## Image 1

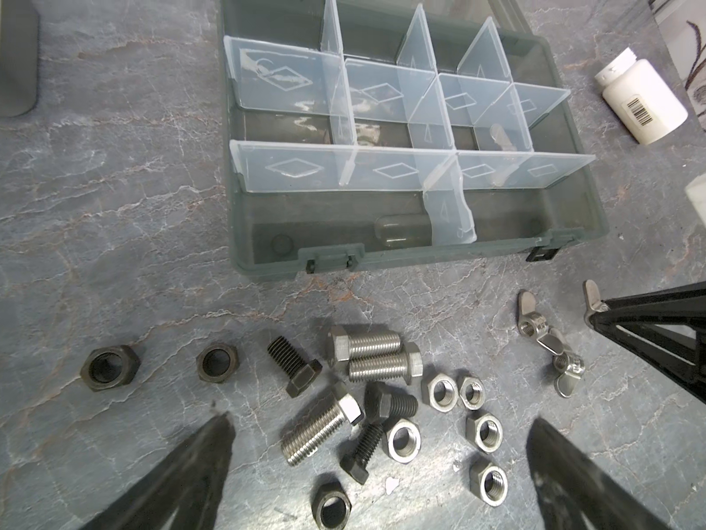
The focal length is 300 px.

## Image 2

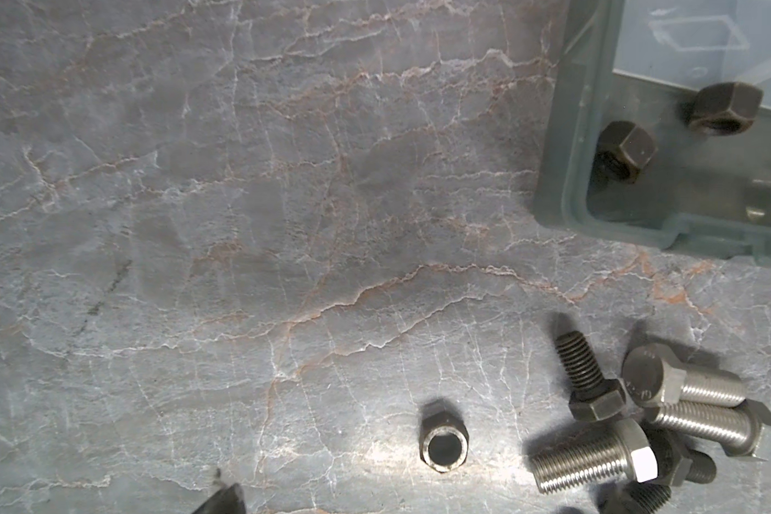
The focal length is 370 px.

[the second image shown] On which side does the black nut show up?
right
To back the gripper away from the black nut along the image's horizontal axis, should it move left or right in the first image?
right
